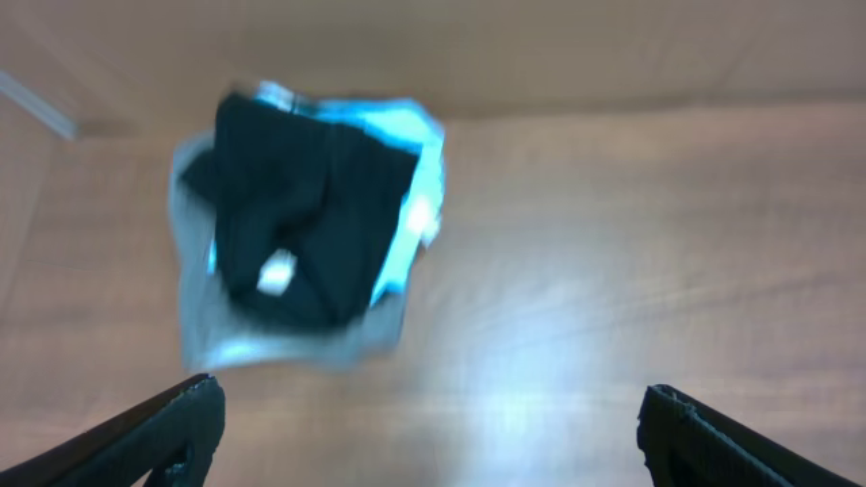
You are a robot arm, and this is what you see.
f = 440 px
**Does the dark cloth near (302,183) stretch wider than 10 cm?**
Yes.

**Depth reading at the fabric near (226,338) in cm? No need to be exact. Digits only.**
44

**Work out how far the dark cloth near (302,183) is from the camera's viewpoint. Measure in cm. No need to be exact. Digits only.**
39

